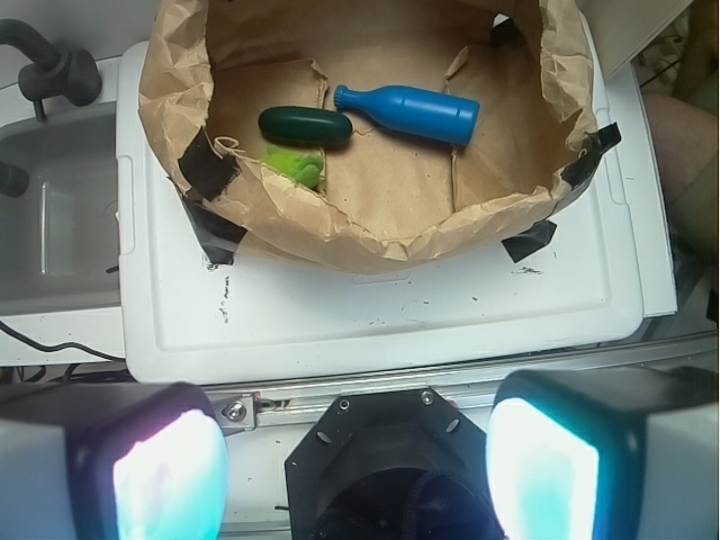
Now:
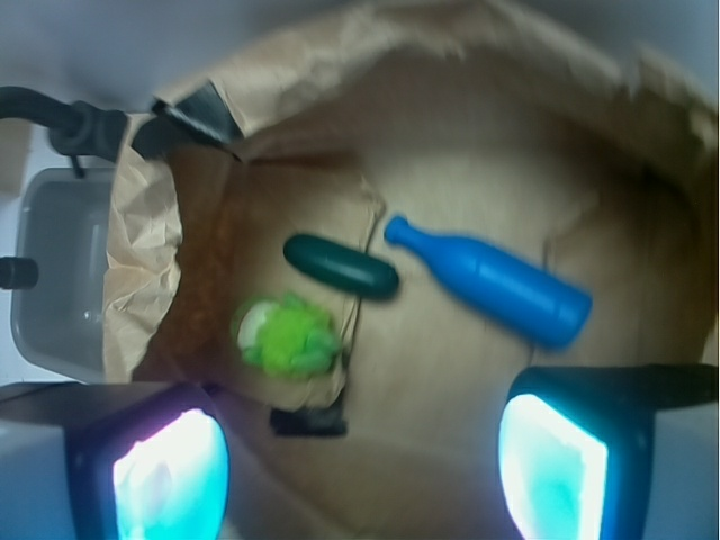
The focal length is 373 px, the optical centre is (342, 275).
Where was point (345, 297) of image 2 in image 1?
[314, 151]
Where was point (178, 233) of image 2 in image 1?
[206, 60]
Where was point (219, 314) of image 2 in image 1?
hidden
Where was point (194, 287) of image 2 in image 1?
hidden
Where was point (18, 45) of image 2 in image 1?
out of view
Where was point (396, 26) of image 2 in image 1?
out of view
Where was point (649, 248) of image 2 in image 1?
[505, 82]
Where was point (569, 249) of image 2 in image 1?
[457, 91]
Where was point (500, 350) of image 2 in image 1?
[429, 166]
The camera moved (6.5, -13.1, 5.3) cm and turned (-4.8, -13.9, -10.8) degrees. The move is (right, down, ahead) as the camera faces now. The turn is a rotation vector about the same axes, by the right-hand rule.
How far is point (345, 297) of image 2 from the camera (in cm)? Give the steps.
Same point in image 1: (314, 151)
Lens distortion: small
Without the rotation = (314, 151) rotated by (4.8, 13.9, 10.8) degrees = (434, 118)
Parallax in y = 118 - 297 = -179 px
Pixels from centre = 118 - 275 = -157 px
Depth = (focal length × move down - pixels from centre × move ahead) / parallax = (373 × (-13.1) - (-157) × 5.3) / (-179) = (-4886.3 - (-832.1)) / (-179) = -4054.2 / (-179) = 22.6 cm
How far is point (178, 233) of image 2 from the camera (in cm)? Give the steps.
Same point in image 1: (206, 60)
Lens distortion: too large to triangulate
Depth by eye ≈ 15.0 cm
